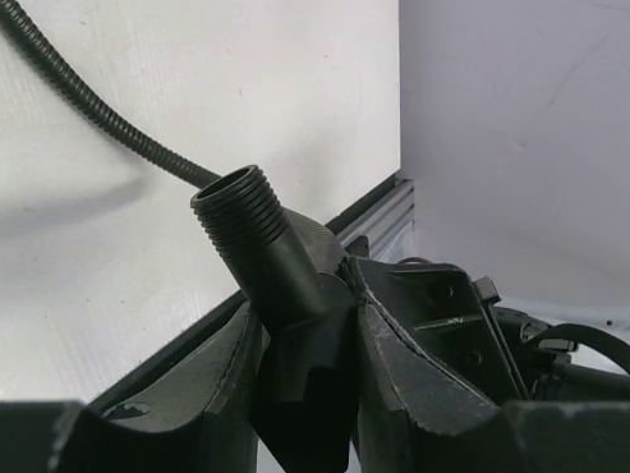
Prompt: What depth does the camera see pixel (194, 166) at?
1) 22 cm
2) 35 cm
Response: 2

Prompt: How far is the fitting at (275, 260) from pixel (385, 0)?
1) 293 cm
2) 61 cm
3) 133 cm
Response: 2

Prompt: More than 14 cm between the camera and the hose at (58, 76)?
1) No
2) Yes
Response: 2

